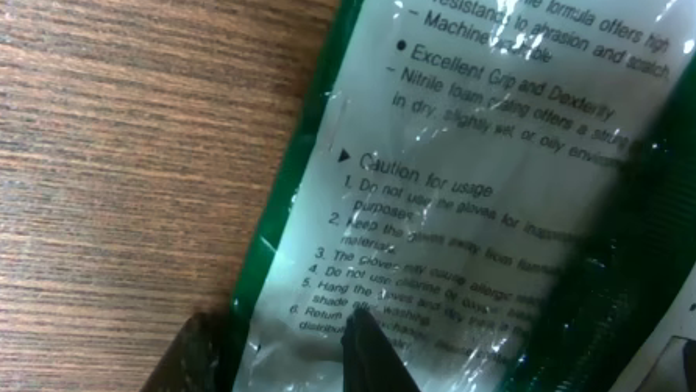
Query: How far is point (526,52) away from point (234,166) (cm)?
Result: roughly 5.2 centimetres
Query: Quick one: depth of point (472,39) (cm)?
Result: The camera is 8.3 centimetres from point (472,39).
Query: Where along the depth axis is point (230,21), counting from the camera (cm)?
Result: Depth: 7.6 centimetres.
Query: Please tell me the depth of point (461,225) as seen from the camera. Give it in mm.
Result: It's roughly 96 millimetres from the lens.
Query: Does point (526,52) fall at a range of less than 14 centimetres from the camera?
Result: Yep
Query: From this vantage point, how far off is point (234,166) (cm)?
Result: It's about 8.7 centimetres away.
